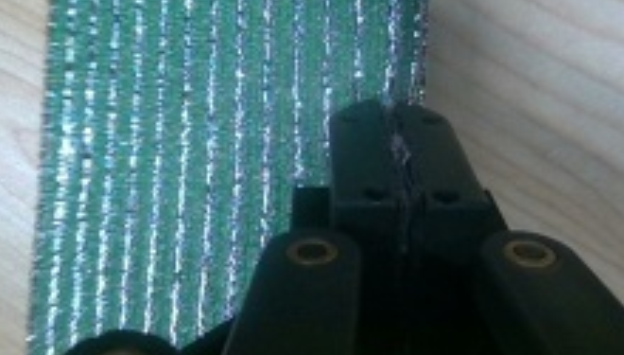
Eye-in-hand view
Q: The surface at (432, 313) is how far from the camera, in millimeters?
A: 81 millimeters
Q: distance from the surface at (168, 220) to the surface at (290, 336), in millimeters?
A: 76 millimeters
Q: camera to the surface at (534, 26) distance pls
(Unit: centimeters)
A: 14.3 centimeters
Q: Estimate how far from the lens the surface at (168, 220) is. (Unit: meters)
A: 0.131 meters
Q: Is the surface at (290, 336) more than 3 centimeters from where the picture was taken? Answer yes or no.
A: yes
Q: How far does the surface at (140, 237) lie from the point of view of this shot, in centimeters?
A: 13.1 centimeters
